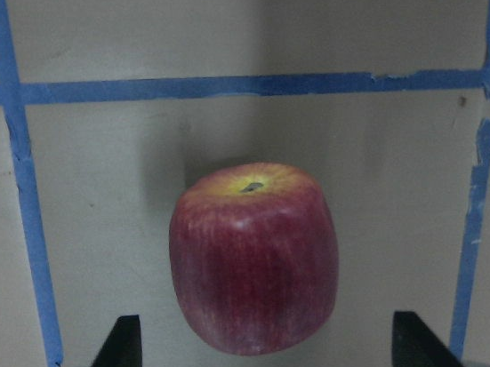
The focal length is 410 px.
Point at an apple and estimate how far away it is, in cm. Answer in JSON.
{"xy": [253, 249], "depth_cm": 15.2}
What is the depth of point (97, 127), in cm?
20.1
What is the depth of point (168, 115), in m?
0.202
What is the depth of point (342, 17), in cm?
19.4
